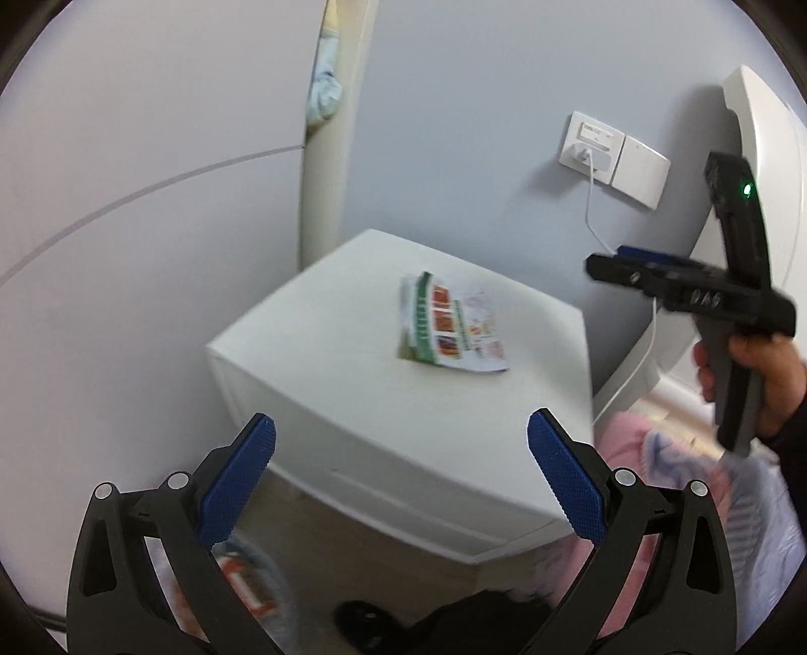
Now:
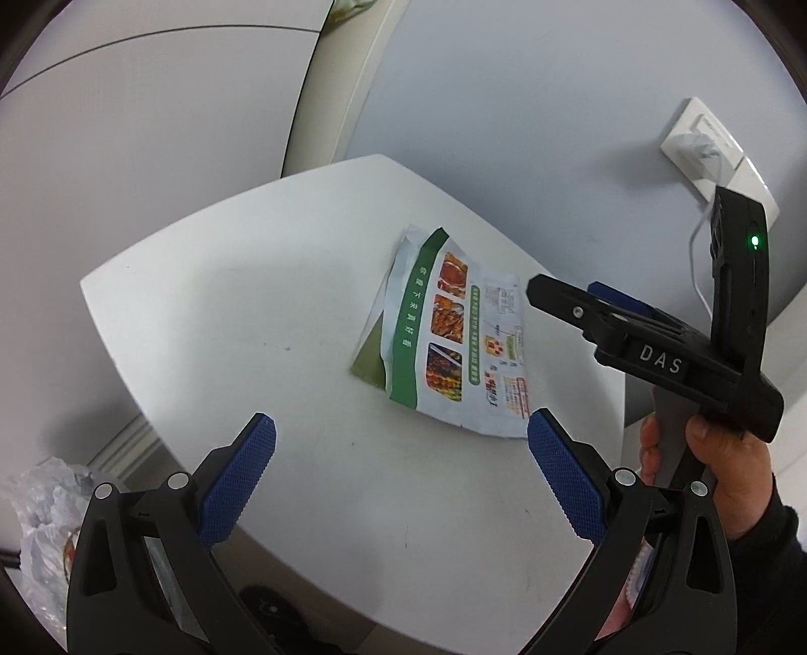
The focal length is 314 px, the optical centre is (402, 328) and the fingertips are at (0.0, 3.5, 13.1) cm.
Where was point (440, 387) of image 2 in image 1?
[448, 354]
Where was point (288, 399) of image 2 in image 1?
[368, 376]
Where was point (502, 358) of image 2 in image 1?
[482, 335]
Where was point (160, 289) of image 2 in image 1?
[273, 339]
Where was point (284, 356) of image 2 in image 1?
[359, 357]
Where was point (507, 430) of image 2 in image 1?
[492, 367]
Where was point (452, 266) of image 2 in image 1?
[438, 292]
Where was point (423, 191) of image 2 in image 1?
[407, 248]
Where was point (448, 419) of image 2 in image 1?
[457, 366]
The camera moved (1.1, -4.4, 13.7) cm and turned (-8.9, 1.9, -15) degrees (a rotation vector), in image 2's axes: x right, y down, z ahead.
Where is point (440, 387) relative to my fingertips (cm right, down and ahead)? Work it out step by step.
Match in image 1: (448, 354)
Lens distortion: small
Without the rotation = (448, 354) rotated by (8.9, -1.9, 15) degrees = (435, 315)
Shift in y = 315 - 387 = -72 px
Pixels from centre = 315 - 328 = -13 px
Depth = (focal length * move down - pixels from centre * move ahead) / shift = (314 * (-4.4) - (-13) * 13.7) / (-72) = (-1381.6 - (-178.1)) / (-72) = -1203.5 / (-72) = 16.7 cm
Right of the camera = (x - centre x) * depth / focal length = (440 - 402) * 16.7 / 314 = 2.0 cm
Down from the camera = (y - centre y) * depth / focal length = (387 - 328) * 16.7 / 314 = 3.1 cm
From the fingertips = (right, down, depth) - fingertips = (2.0, 3.1, 16.7) - (0.0, 3.5, 13.1) = (2.0, -0.4, 3.6) cm
Between the fingers? no
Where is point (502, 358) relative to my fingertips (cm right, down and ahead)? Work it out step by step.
Match in image 1: (482, 335)
Lens distortion: small
Without the rotation = (482, 335) rotated by (8.9, -1.9, 15) degrees = (473, 306)
Shift in y = 306 - 358 = -52 px
Pixels from centre = 306 - 328 = -22 px
Depth = (focal length * move down - pixels from centre * move ahead) / shift = (314 * (-4.4) - (-22) * 13.7) / (-52) = (-1381.6 - (-301.4)) / (-52) = -1080.2 / (-52) = 20.8 cm
Right of the camera: about 6.9 cm
Down from the camera: about 2.1 cm
From the fingertips = (right, down, depth) - fingertips = (6.9, 2.1, 20.8) - (0.0, 3.5, 13.1) = (6.9, -1.4, 7.7) cm
Between the fingers? no
